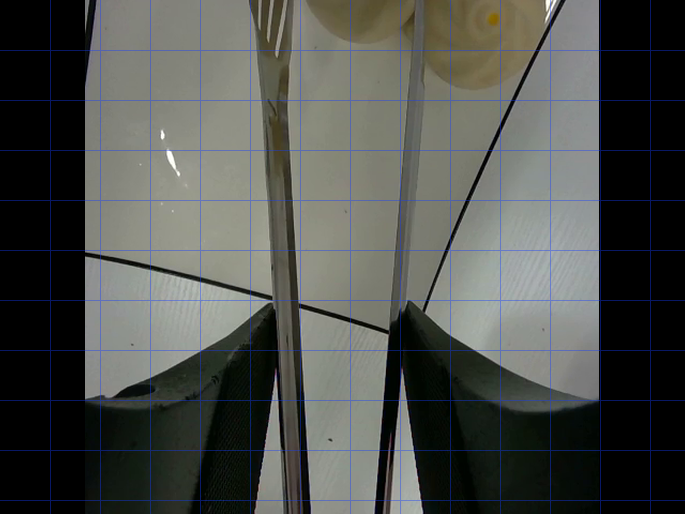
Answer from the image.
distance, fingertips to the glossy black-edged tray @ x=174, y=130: 14.7 centimeters
